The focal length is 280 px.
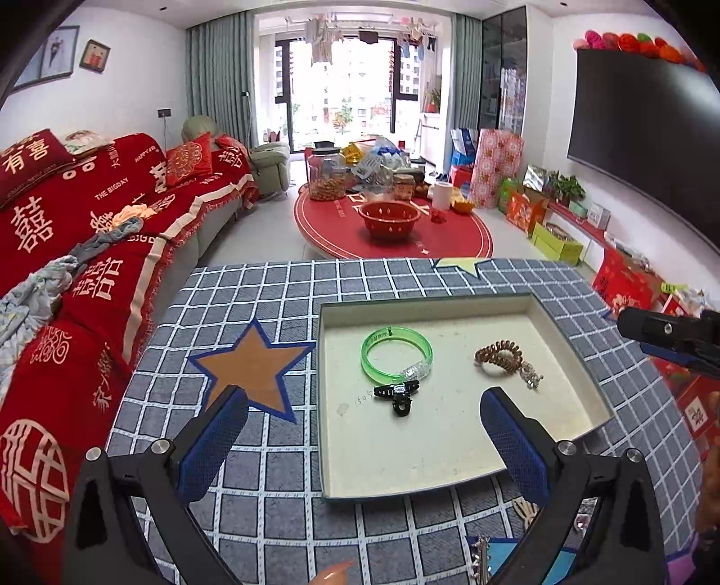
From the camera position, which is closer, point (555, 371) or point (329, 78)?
point (555, 371)

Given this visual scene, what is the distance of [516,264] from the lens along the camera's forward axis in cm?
46.4

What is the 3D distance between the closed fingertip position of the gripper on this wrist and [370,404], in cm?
13.4

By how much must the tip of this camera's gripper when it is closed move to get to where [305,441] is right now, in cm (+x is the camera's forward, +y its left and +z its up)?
(9.3, 5.1, -8.4)

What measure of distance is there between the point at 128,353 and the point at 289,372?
762 mm

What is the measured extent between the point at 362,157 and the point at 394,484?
1.445 m

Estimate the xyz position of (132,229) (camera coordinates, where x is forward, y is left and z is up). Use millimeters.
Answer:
(824, 957, 327)

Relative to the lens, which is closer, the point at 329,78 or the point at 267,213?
the point at 267,213

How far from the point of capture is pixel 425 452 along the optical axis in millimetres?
213

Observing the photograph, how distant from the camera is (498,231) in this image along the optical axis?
6.483 feet

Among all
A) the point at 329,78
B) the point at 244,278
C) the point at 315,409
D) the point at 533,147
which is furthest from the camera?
the point at 329,78

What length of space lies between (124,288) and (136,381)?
0.668m

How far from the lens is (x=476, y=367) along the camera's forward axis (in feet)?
0.931

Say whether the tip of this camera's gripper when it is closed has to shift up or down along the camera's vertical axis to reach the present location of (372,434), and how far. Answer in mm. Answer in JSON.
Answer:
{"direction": "down", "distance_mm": 77}

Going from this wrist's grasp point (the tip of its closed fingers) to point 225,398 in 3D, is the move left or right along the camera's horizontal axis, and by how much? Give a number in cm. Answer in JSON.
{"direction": "left", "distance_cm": 5.2}

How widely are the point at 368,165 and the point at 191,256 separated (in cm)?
94.7

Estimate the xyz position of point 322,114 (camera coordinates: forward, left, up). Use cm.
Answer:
(366.6, 66.0, 311.3)

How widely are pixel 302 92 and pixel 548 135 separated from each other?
3.622m

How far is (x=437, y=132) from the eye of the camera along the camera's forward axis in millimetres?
3184

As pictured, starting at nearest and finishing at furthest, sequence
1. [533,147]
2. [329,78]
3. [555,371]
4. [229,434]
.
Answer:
[229,434]
[555,371]
[533,147]
[329,78]

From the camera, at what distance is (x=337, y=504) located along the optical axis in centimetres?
18.0

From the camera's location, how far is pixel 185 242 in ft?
3.496

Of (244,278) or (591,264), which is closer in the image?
(244,278)

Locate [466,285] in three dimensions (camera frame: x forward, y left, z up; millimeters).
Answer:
(408, -159, 35)

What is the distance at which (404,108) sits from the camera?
3743 millimetres

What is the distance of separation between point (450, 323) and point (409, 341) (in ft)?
0.216

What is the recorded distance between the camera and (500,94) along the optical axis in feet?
6.572
